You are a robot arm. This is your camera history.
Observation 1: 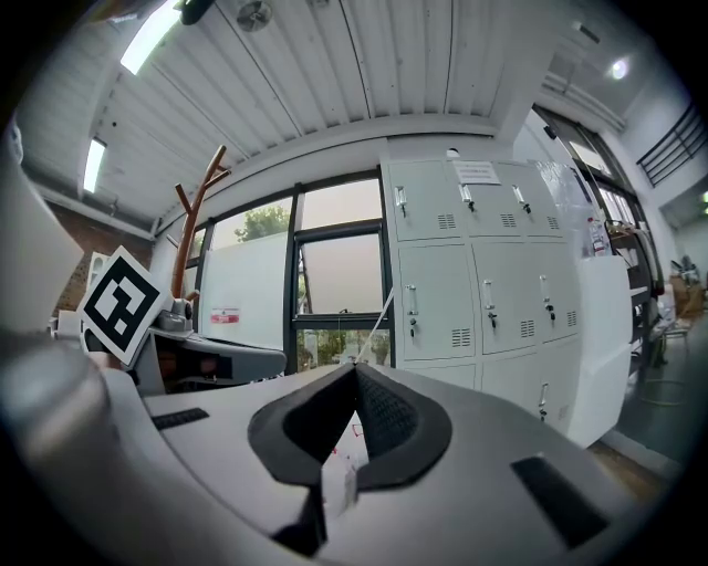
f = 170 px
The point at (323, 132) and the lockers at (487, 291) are 1.92 m apart.
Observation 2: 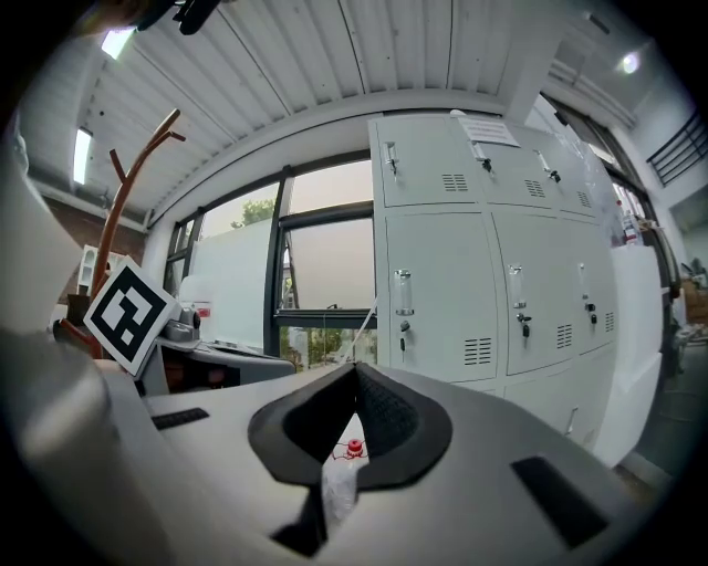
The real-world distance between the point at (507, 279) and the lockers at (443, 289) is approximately 0.17 m.
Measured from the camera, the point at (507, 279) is 0.33 m away.
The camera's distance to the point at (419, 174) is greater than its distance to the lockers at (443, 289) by 0.06 m.
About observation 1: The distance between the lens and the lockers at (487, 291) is 0.52 m.
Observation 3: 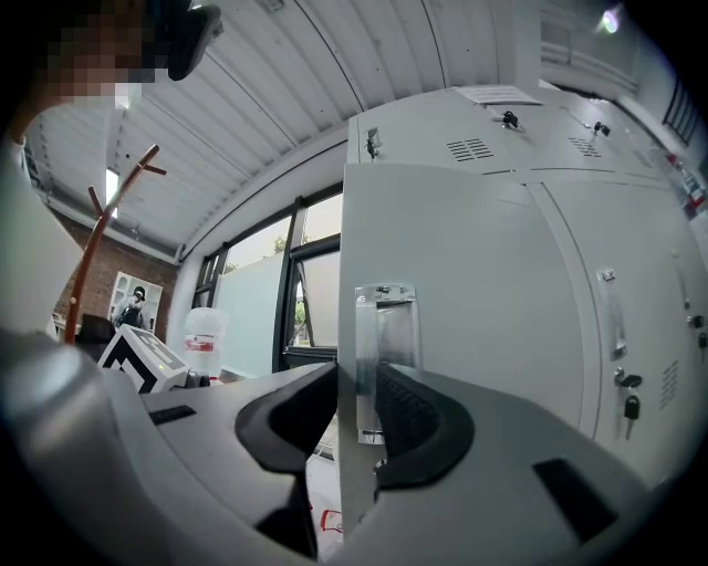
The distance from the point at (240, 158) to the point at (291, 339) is 1.95 m.
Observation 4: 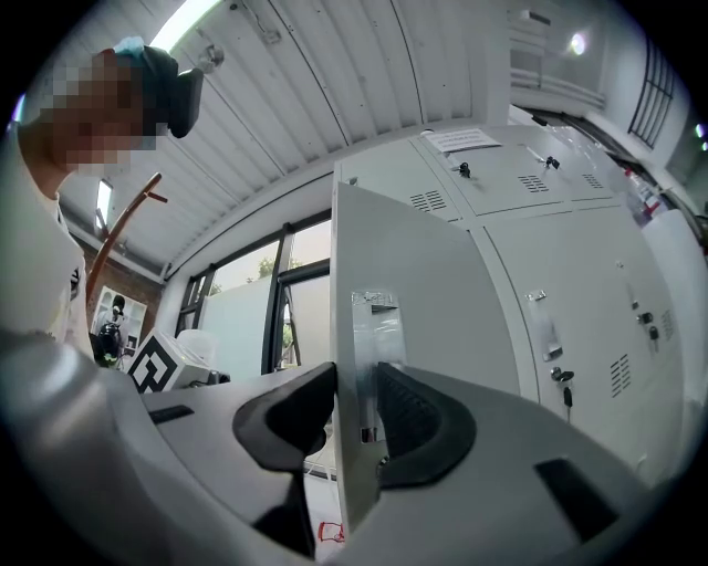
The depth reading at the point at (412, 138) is 0.48 m.
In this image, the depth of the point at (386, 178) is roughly 0.42 m.
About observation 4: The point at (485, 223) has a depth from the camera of 0.27 m.
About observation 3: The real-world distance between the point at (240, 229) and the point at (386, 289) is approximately 2.69 m.
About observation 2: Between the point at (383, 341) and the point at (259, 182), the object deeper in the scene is the point at (259, 182).
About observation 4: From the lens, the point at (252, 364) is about 1.25 m away.
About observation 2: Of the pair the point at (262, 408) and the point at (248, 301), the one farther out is the point at (248, 301).
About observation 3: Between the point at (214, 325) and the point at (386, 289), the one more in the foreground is the point at (386, 289).
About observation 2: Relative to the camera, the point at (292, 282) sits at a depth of 1.46 m.
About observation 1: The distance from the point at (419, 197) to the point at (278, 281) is 1.49 m.
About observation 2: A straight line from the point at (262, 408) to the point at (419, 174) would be 0.57 m long.
